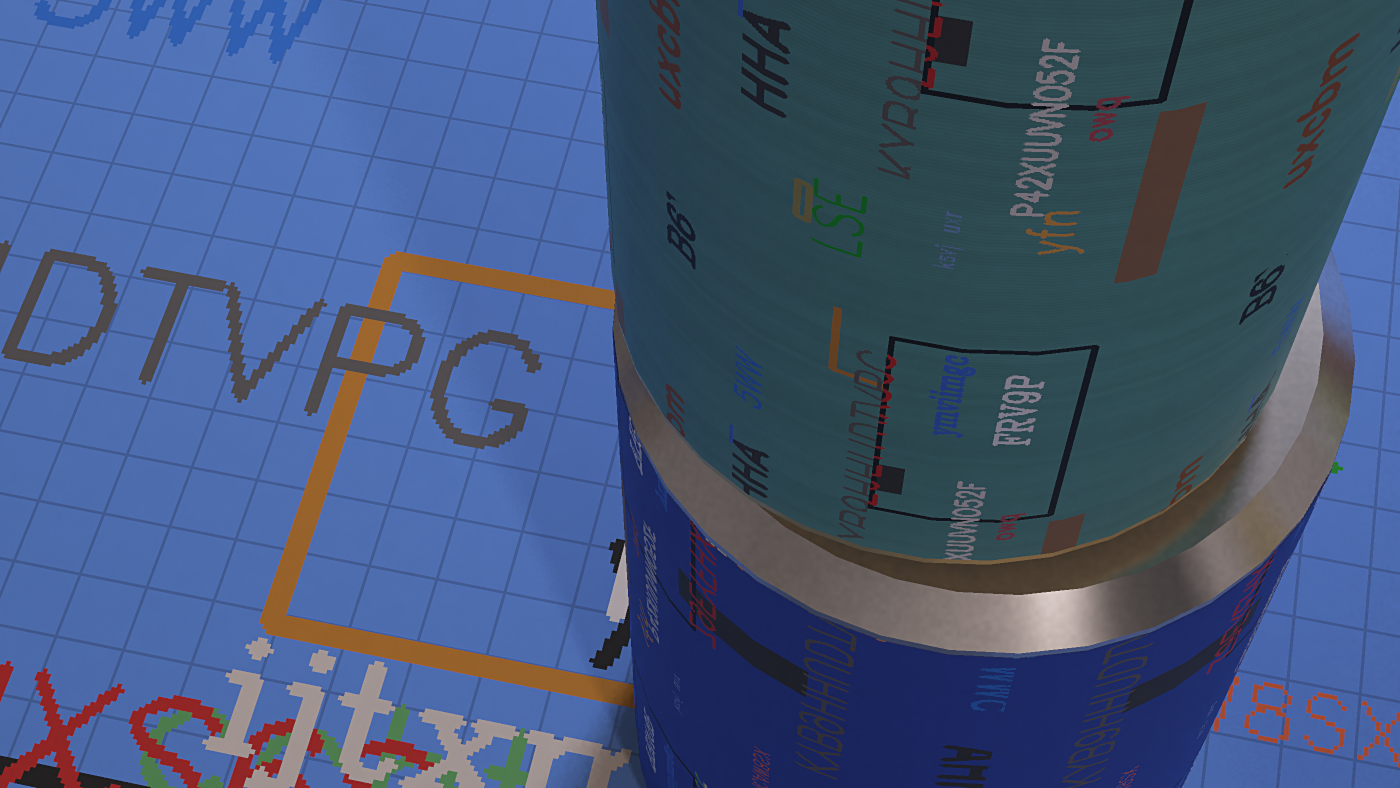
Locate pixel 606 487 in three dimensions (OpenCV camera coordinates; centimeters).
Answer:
(-1.4, 1.4, 34.8)

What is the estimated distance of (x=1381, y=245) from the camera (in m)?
0.370

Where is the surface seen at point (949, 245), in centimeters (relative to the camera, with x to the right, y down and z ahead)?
(1.8, -1.1, 17.2)

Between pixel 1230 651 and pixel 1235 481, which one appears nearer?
pixel 1235 481

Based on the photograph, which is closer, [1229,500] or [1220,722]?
[1229,500]

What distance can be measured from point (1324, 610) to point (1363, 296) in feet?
0.181

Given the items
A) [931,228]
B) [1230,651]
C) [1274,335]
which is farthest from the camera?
[1230,651]

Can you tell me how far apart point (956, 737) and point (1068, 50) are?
0.332 ft

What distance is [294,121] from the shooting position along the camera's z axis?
0.383 metres

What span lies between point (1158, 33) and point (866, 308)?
3.9 centimetres

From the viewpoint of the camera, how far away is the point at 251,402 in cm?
35.6

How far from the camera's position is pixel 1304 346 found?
0.757ft

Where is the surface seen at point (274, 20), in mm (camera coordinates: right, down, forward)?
(-71, -62, 394)

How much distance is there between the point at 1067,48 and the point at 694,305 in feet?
0.178

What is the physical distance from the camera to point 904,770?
9.64 inches

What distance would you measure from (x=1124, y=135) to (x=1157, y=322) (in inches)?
1.05

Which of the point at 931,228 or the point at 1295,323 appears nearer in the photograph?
the point at 931,228

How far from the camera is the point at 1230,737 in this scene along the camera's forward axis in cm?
32.8

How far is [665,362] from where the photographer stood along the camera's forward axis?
212 millimetres

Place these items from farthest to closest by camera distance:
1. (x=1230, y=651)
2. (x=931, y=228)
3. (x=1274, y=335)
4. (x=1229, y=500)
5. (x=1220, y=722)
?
(x=1220, y=722), (x=1230, y=651), (x=1229, y=500), (x=1274, y=335), (x=931, y=228)

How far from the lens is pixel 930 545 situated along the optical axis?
21.1 cm

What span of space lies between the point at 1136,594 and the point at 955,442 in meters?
0.034

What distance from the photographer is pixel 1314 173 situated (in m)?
0.176
